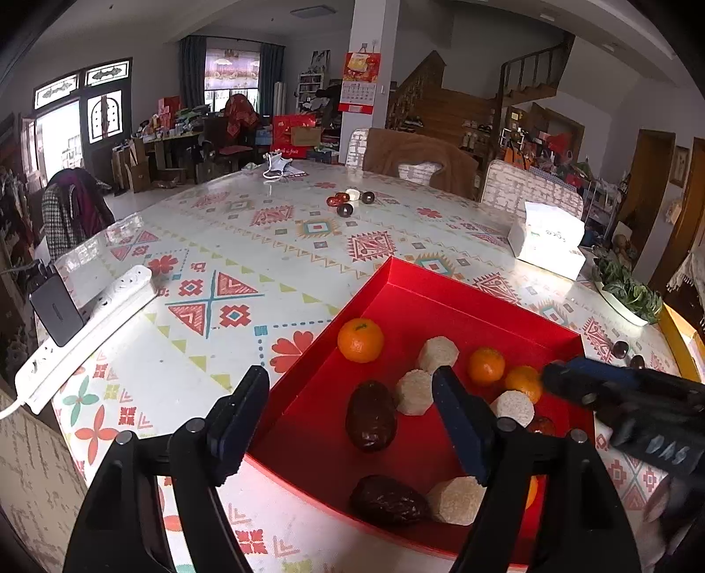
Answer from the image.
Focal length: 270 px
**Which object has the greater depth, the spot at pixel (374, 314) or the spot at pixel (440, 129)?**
the spot at pixel (440, 129)

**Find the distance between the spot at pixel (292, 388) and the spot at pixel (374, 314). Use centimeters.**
11.7cm

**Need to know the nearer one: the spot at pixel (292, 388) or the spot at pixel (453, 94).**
the spot at pixel (292, 388)

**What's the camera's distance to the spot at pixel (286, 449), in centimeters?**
15.2cm

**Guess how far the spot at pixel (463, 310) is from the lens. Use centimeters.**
27.2cm

